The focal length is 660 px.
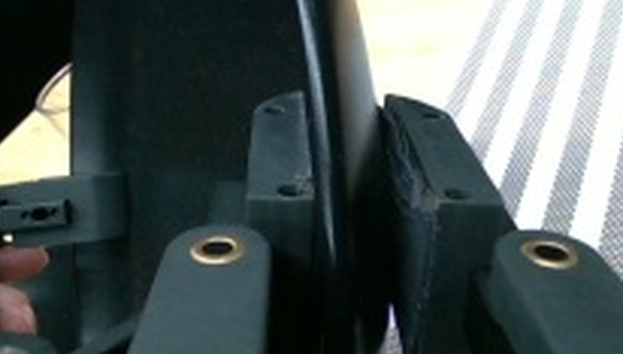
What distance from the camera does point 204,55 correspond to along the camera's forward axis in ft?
0.634

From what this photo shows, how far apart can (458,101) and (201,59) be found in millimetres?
188

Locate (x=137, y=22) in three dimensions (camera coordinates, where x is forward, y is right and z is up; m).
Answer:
(0.218, -0.059, 0.052)

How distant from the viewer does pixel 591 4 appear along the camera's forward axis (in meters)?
0.354

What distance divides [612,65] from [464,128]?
75mm

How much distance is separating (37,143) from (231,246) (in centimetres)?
55.8

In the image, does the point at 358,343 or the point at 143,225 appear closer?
the point at 358,343

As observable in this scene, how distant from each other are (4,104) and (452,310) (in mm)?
1357

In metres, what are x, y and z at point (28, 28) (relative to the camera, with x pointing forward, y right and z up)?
(1.311, -0.582, 0.304)

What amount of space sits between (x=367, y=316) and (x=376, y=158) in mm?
21

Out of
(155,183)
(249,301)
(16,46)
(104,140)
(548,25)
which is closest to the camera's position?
(249,301)

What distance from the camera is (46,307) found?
328 millimetres

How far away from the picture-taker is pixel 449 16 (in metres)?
0.411

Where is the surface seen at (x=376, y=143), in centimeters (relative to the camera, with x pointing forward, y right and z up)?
(9.1, 0.9, 0.5)

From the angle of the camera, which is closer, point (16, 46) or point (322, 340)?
point (322, 340)

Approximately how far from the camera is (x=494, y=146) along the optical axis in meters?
0.309

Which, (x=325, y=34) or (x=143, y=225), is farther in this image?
(x=143, y=225)

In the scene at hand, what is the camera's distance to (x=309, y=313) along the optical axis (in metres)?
0.080

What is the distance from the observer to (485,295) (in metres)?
0.072

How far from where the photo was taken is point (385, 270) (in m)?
0.087

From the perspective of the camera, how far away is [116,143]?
0.781 ft

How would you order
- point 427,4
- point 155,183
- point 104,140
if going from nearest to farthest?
1. point 155,183
2. point 104,140
3. point 427,4

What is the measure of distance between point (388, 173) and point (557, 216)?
0.192m
